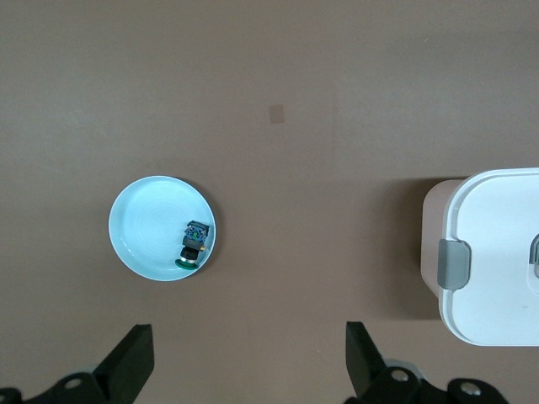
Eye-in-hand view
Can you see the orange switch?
No
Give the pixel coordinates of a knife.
There isn't a knife in this view.
